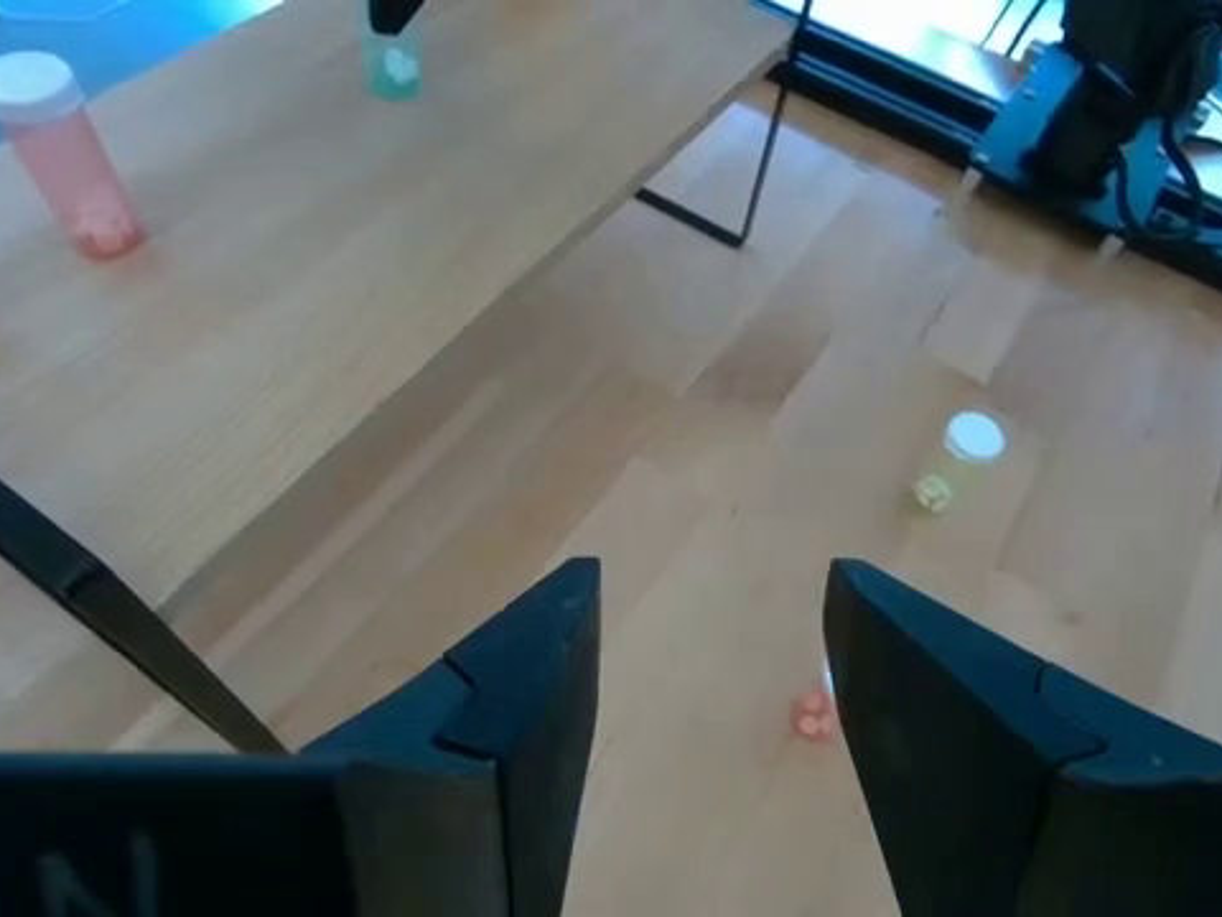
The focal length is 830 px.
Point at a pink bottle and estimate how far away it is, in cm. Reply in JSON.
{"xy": [57, 154], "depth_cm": 25.2}
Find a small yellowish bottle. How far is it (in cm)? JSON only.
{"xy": [955, 459], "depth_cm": 40.5}
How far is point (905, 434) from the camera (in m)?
0.48
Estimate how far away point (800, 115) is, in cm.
64.8
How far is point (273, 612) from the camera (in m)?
0.38
